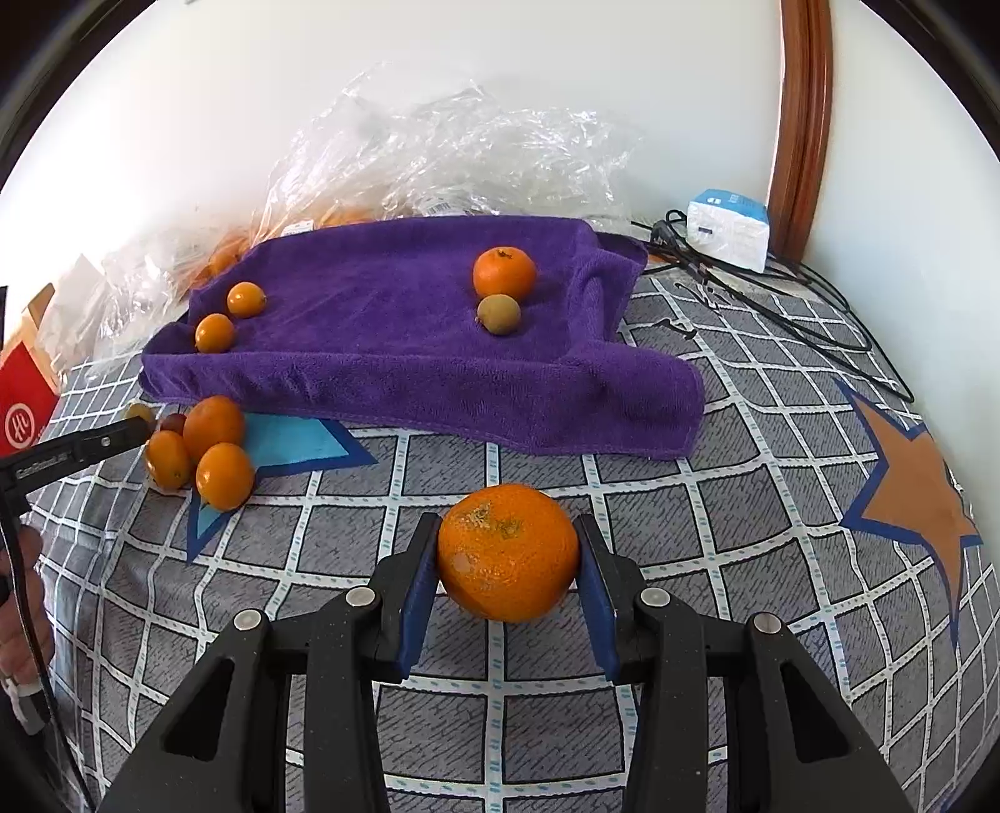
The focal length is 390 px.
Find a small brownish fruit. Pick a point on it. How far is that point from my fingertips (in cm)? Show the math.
Where the fingertips would meet: pixel (511, 531), depth ≈ 12.9 cm
Small brownish fruit: pixel (500, 313), depth ≈ 21.3 cm
Forward = object depth - fingertip depth = 21.3 - 12.9 = 8.4 cm
Right of the fingertips ≈ -0.6 cm
Down from the fingertips ≈ -10.1 cm
Total distance = √(forward² + right² + down²) = √(8.4² + (-0.6)² + (-10.1)²) = 13.2 cm
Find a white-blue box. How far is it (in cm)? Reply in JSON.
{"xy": [729, 228], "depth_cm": 29.7}
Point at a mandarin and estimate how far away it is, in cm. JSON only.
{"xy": [505, 271], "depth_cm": 22.6}
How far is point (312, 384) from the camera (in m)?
0.173
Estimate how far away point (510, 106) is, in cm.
33.8
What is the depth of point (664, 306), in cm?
24.3
